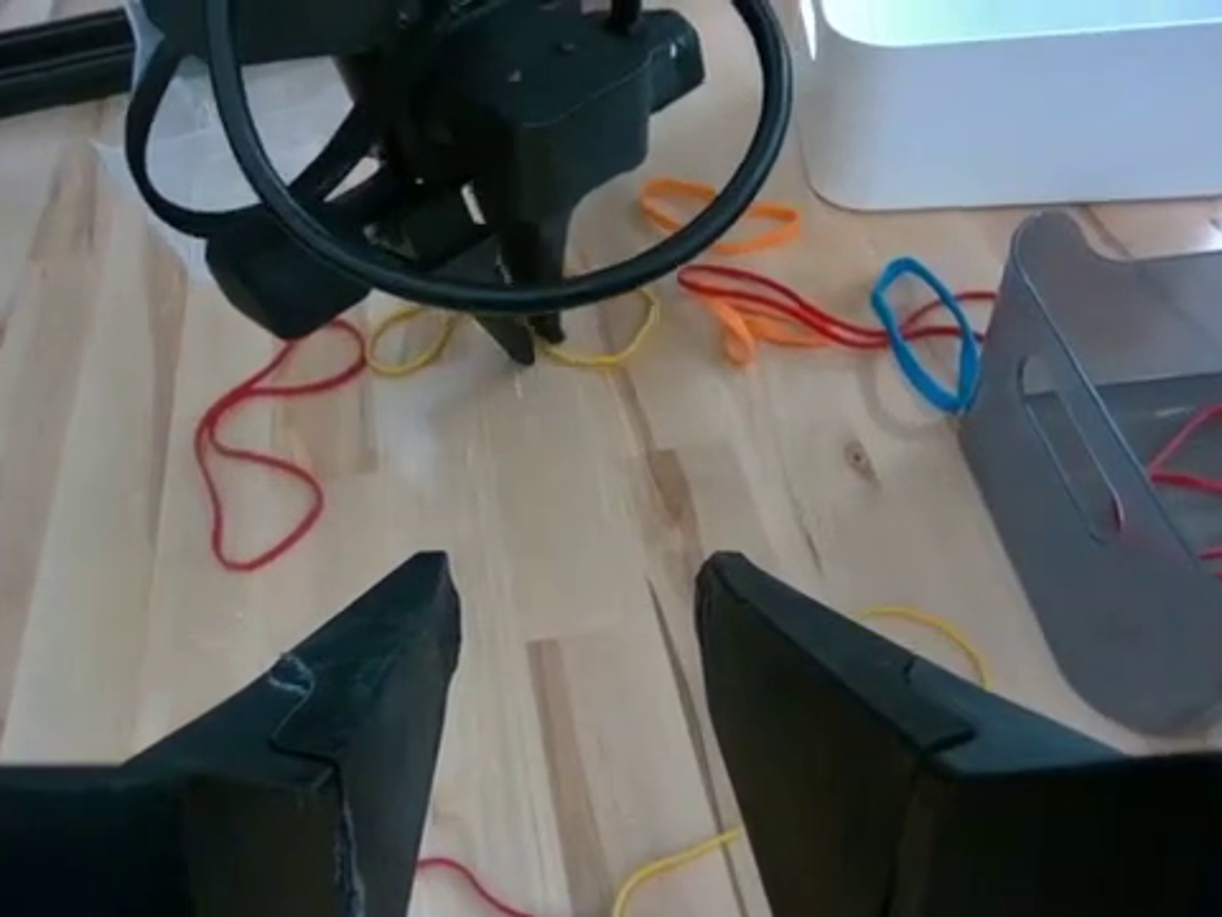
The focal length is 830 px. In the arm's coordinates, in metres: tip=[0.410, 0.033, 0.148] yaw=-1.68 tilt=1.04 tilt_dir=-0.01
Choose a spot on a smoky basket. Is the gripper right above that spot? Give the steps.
Smoky basket: pixel (1151, 510)
Spot straight below the gripper: (636, 864)
Error right in the image ~ 0.125 m
Error up in the image ~ 0.054 m
Image right, in the arm's axes = (cos(yaw), sin(yaw)) = (cos(-1.68), sin(-1.68)) = (-0.109, -0.994)
Image up, in the arm's axes = (-sin(yaw), cos(yaw)) = (0.994, -0.109)
Move = error right * image right + error up * image up = 0.125 * (-0.109, -0.994) + 0.054 * (0.994, -0.109) = (0.040, -0.130) m
Goal = tip + move = (0.410, 0.033) + (0.040, -0.130) = (0.450, -0.097) m
Length of the move = sqrt(0.040**2 + (-0.130)**2) = 0.136 m
Lined up (within 0.02 m)? 0.136 >= 0.02, so no
